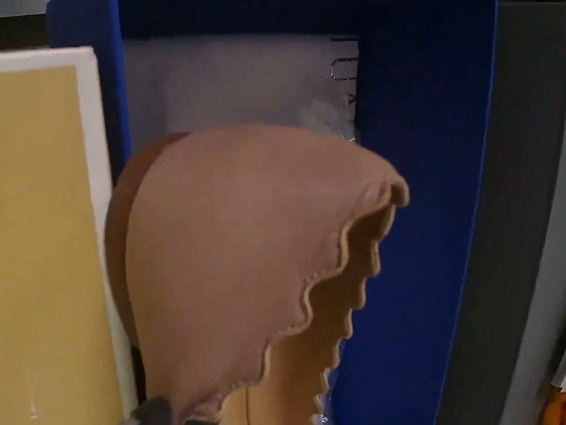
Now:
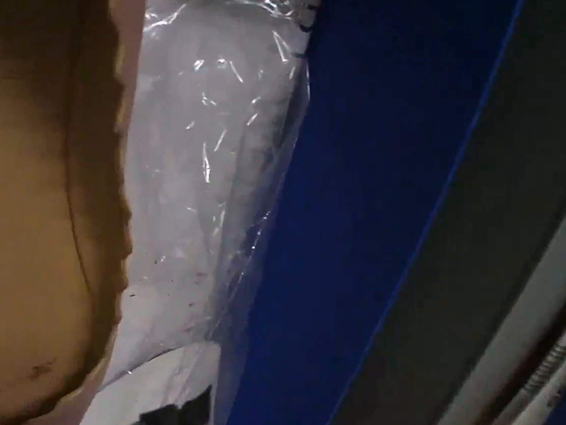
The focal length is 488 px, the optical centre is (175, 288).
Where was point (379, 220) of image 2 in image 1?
[427, 254]
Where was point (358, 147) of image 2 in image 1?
[399, 208]
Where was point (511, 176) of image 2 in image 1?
[508, 201]
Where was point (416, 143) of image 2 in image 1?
[436, 200]
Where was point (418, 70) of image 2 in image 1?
[424, 153]
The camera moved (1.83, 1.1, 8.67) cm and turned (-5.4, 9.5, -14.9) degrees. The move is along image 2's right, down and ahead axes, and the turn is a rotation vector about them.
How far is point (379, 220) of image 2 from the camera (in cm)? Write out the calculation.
Match in image 1: (427, 254)
Lens distortion: too large to triangulate
Depth by eye ~ 16.2 cm
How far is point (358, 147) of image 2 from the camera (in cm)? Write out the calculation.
Match in image 1: (399, 208)
Lens distortion: small
With the camera's turn undone = (399, 208) rotated by (5.4, -9.5, 14.9) degrees = (328, 215)
Parallax in y = 215 - 147 = 68 px
Pixels from centre = 215 - 288 = -73 px
Depth = (focal length * move down - pixels from centre * move ahead) / parallax = (488 * 1.1 - (-73) * 8.67) / 68 = (536.8 - (-632.91)) / 68 = 1169.71 / 68 = 17.2 cm
